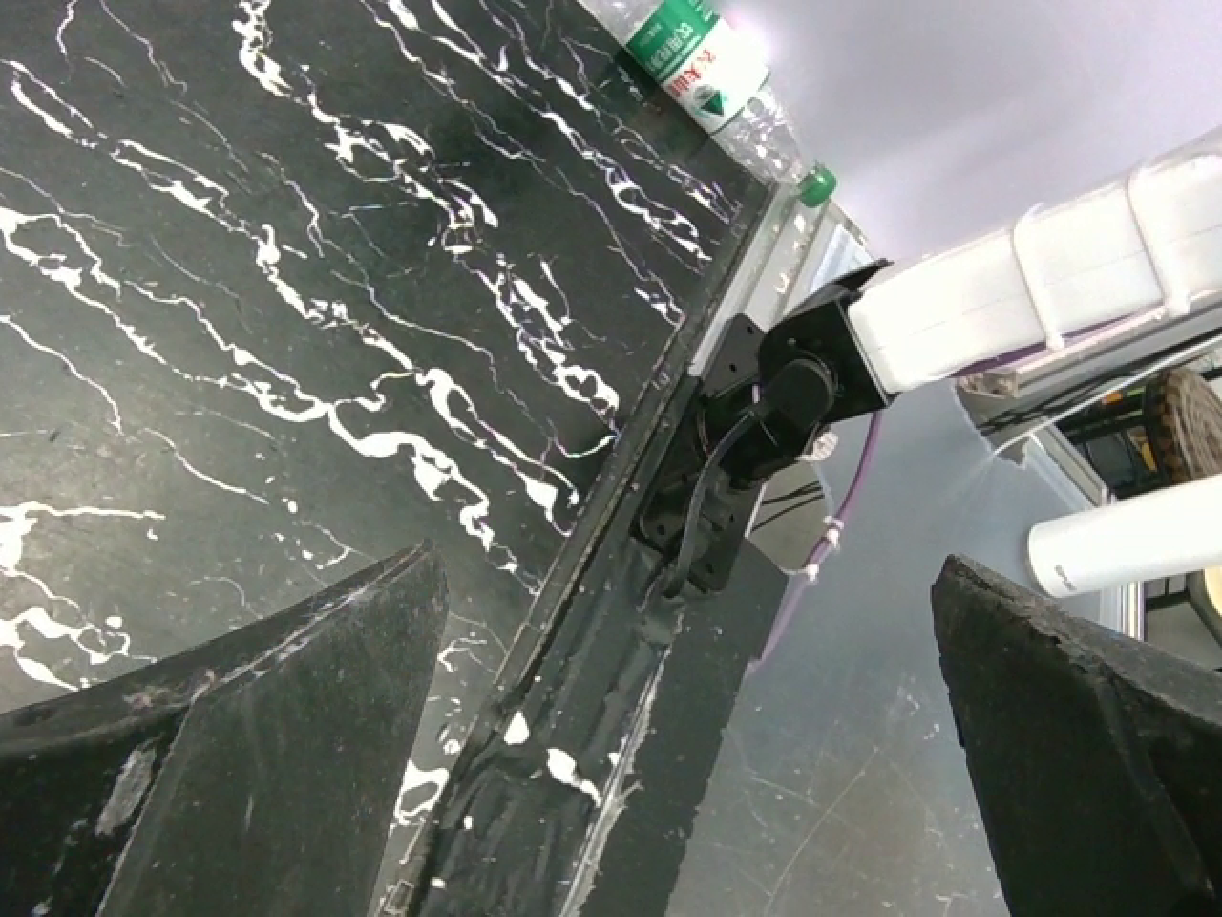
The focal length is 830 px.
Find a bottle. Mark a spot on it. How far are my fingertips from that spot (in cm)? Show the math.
Where the fingertips would meet: pixel (684, 571), depth: about 14.9 cm
Bottle: pixel (695, 56), depth: about 58.9 cm
Ahead = object depth - fingertip depth = 58.9 - 14.9 = 44.0 cm
Right of the fingertips: about 0.2 cm
Down from the fingertips: about -31.3 cm
Distance = sqrt(ahead^2 + right^2 + down^2) = sqrt(44.0^2 + 0.2^2 + (-31.3)^2) = 54.0 cm
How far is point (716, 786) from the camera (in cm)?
45.2
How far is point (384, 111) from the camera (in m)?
0.452
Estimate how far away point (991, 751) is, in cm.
11.7
